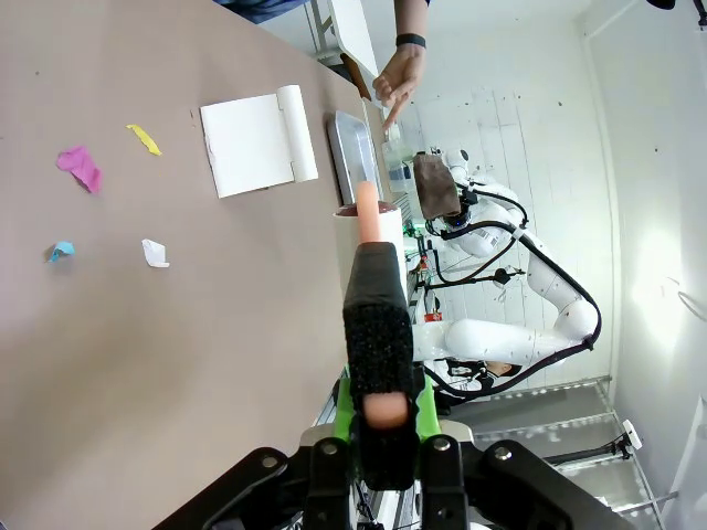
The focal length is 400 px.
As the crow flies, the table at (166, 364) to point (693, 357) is 3.0 m.
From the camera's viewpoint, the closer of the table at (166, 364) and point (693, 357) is the table at (166, 364).
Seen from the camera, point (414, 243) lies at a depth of 2.3 m.
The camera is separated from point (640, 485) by 2.4 m.
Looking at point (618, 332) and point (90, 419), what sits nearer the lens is point (90, 419).
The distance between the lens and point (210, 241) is 0.4 m.
